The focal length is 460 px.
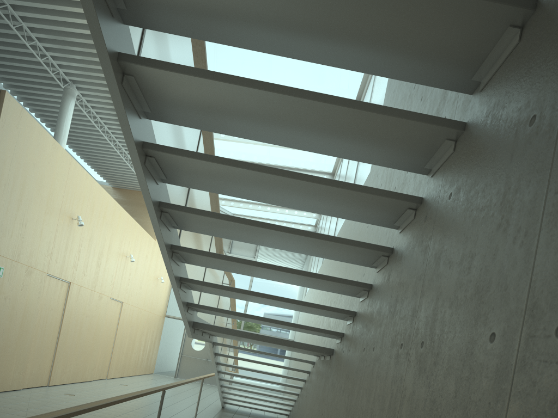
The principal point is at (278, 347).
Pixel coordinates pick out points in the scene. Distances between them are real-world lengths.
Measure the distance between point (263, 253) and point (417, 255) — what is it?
14.8 meters

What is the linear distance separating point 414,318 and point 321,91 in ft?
24.0

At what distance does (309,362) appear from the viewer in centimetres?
673

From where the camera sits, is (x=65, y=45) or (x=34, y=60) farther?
(x=34, y=60)

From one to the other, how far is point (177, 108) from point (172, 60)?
0.69 metres

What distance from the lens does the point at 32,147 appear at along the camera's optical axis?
6837mm

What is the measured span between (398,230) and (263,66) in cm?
611

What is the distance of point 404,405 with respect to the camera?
206 cm

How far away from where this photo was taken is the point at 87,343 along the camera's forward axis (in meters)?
10.2

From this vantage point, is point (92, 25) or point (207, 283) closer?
point (92, 25)

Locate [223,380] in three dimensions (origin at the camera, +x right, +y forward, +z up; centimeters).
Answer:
(-104, 864, -61)

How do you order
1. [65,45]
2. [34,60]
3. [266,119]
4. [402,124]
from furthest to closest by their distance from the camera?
[34,60] > [65,45] > [266,119] > [402,124]

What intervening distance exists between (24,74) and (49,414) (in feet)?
26.5

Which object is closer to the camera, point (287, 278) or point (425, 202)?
point (425, 202)

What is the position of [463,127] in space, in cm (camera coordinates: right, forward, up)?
(79, 198, 94)

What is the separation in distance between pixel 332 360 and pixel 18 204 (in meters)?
5.25

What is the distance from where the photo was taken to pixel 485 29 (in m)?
1.62

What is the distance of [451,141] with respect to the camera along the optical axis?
2.07 metres

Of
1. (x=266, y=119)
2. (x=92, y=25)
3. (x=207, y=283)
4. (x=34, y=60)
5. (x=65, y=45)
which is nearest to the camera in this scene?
(x=92, y=25)

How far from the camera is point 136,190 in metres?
13.8

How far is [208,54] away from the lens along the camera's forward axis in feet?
24.3

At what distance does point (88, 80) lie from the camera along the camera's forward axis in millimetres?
7698

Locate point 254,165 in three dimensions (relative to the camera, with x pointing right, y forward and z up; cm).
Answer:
(-13, 245, 96)
